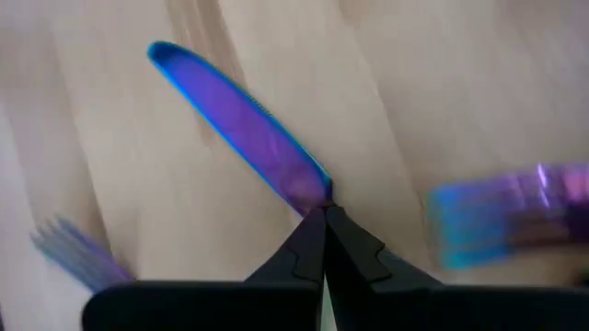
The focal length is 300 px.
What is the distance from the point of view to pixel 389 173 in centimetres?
9.9

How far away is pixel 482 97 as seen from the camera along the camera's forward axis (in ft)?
0.299

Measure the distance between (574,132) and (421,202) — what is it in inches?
1.83

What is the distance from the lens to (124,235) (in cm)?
12.6

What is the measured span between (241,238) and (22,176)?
0.119 meters

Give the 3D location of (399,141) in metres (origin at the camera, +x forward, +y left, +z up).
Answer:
(0.098, -0.034, 0.008)

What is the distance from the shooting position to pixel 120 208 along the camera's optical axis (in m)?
0.127

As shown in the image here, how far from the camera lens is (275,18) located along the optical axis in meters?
0.107

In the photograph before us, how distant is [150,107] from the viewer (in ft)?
0.398

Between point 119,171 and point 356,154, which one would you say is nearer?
point 356,154

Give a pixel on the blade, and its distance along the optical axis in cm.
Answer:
(235, 124), 10.7 cm

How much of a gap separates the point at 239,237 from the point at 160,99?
0.064 meters

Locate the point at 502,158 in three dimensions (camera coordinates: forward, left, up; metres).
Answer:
(0.090, -0.063, 0.003)

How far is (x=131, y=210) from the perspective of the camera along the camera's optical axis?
12.6 centimetres

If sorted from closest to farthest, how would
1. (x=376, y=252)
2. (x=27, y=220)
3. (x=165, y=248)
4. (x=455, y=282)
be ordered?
(x=376, y=252), (x=455, y=282), (x=165, y=248), (x=27, y=220)

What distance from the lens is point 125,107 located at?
125mm

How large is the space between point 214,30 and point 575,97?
0.387ft

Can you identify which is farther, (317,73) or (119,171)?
(119,171)
